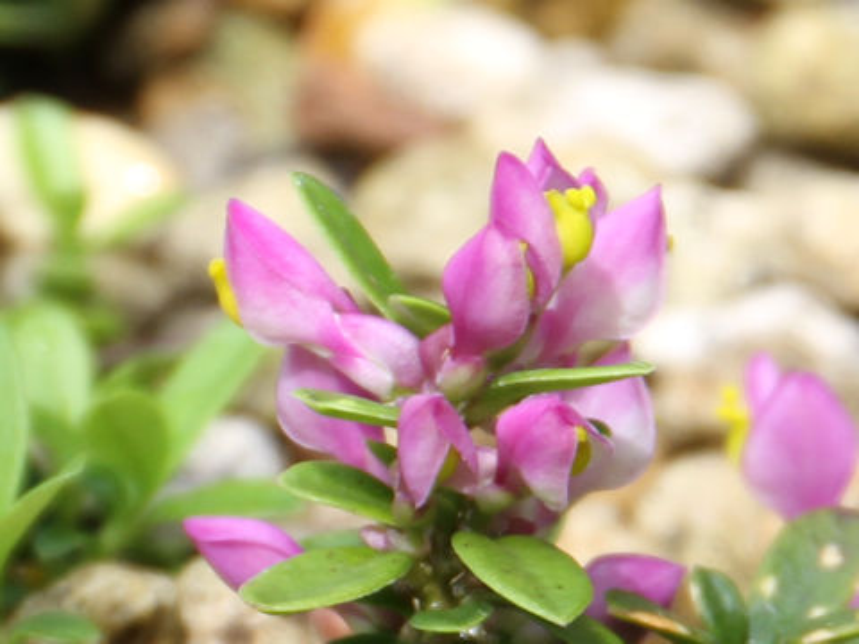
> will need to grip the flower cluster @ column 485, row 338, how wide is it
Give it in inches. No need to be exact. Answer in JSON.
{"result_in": 1}
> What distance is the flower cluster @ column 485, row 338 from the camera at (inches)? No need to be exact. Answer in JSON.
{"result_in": 4}
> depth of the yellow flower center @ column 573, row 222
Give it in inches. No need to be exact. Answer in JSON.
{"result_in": 4}
